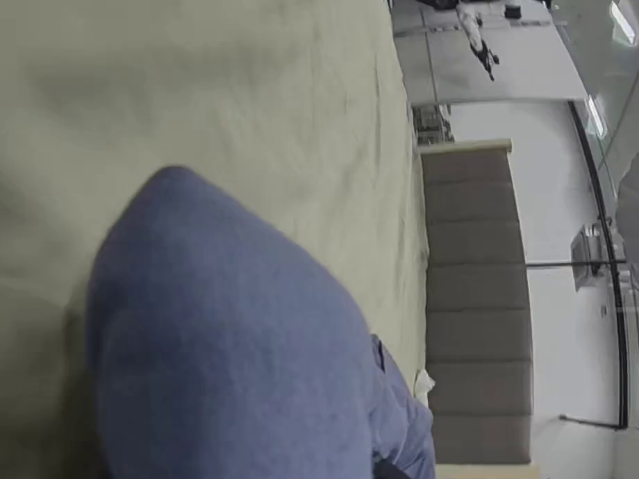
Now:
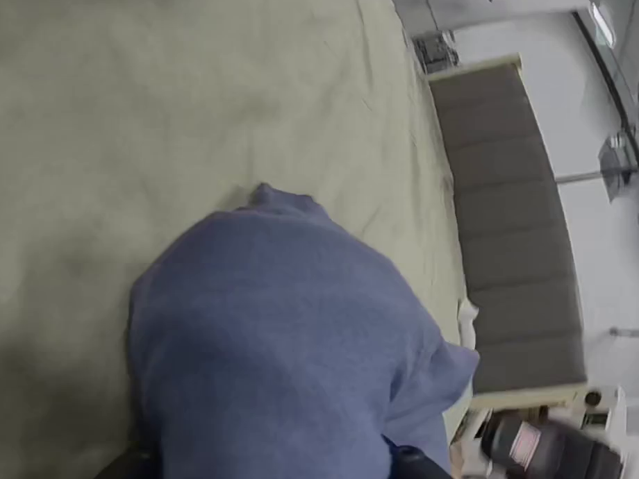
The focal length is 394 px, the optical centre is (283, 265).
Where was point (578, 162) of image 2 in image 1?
[550, 250]
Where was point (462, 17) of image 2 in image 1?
[462, 92]
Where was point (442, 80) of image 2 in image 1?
[433, 153]
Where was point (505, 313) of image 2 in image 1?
[459, 389]
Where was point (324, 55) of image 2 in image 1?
[348, 134]
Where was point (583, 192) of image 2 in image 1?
[550, 279]
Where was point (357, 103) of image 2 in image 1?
[365, 180]
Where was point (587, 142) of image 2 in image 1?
[562, 231]
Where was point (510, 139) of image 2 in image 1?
[489, 221]
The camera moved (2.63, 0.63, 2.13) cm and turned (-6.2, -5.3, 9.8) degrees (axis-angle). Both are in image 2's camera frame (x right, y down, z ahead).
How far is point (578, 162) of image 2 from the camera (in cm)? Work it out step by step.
Same point in image 1: (550, 250)
Lens distortion: too large to triangulate
Estimated depth ≈ 541.9 cm
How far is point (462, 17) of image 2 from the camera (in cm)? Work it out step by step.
Same point in image 1: (462, 92)
Lens distortion: too large to triangulate
Estimated depth ≈ 233.8 cm
